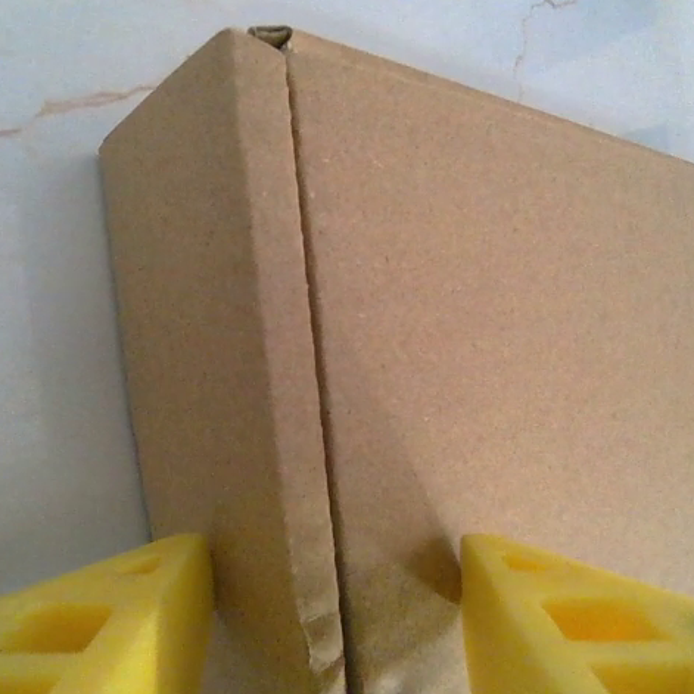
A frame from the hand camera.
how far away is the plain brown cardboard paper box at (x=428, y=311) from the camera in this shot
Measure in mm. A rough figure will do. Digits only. 94
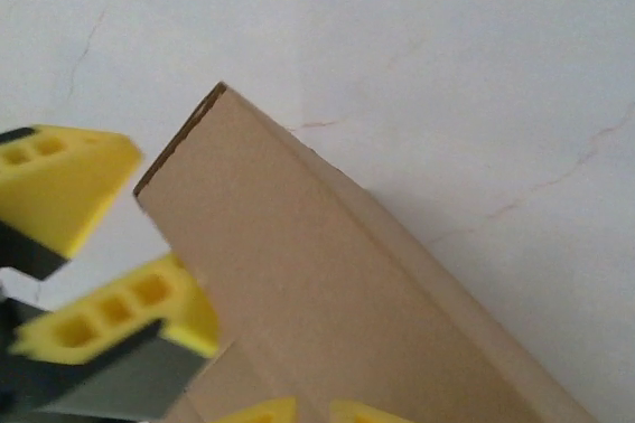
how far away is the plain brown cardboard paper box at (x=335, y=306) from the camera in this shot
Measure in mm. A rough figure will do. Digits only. 119
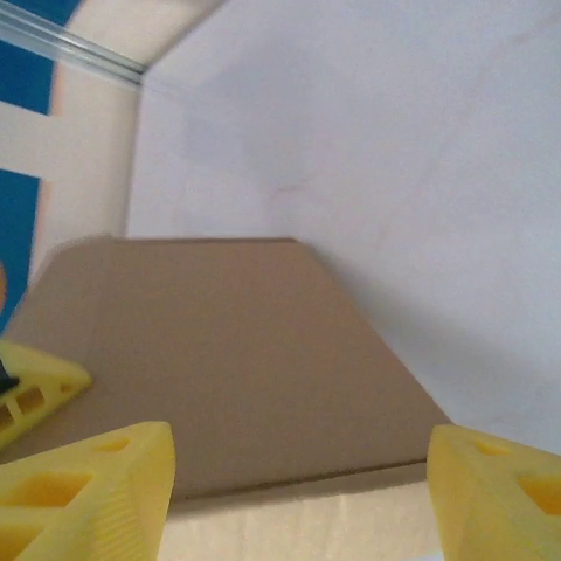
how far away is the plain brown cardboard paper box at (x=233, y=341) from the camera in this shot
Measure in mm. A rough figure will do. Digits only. 249
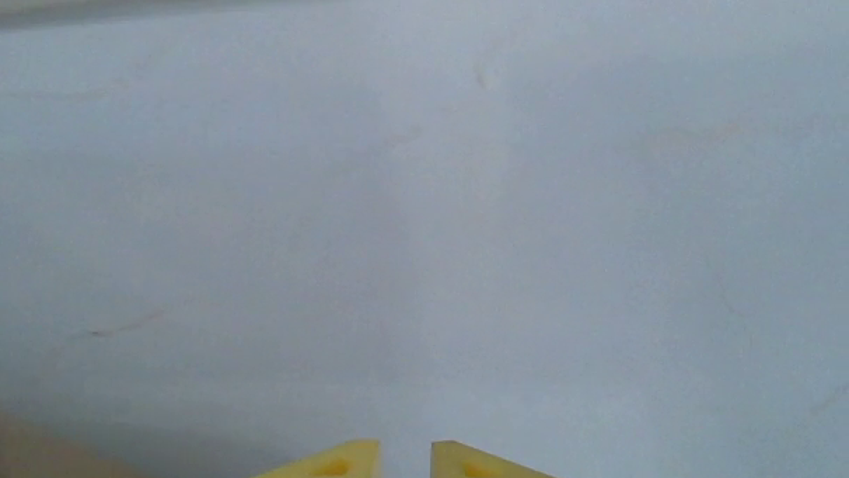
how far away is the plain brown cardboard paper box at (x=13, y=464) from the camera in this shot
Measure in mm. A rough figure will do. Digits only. 274
